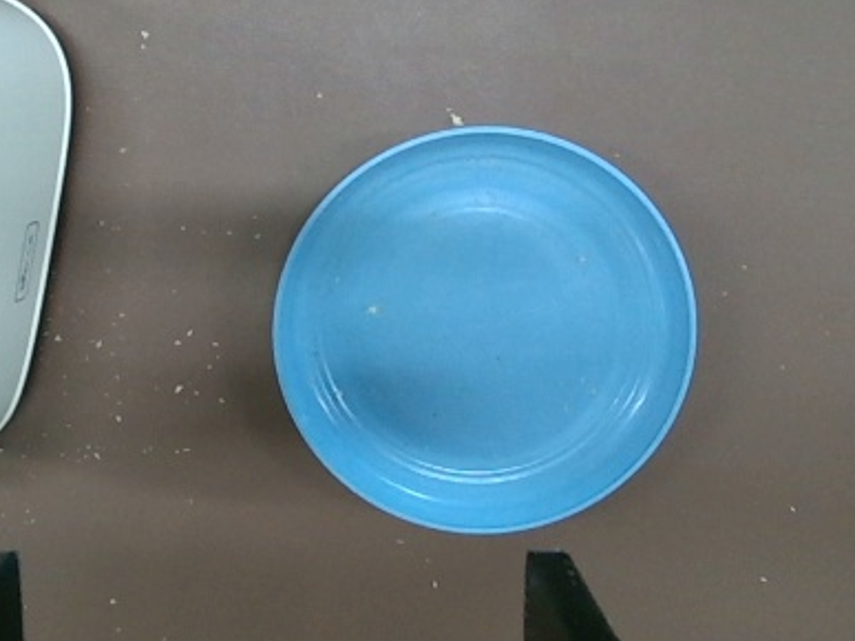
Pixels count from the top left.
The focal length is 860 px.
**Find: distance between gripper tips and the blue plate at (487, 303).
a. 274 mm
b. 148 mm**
a

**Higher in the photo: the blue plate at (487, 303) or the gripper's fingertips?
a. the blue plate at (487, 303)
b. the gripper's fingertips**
a

